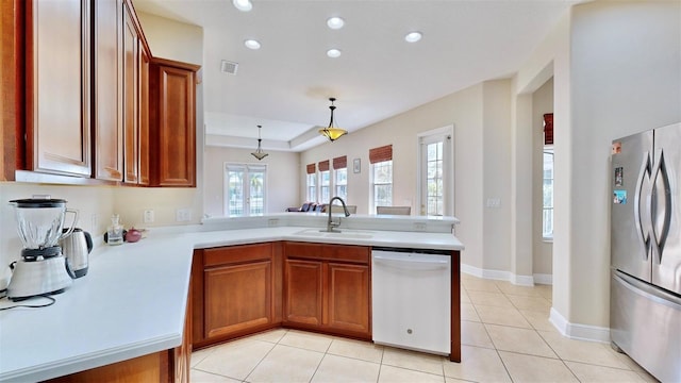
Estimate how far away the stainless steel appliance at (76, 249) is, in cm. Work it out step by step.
Edge pixels: (76, 227), (76, 278)
True span ≈ 23.4 cm
Span in pixels = 278 - 227 = 51 px
Focal length ≈ 280 px
Depth = focal length · true span / span in pixels = 280 · 23.4 / 51 = 128.5 cm
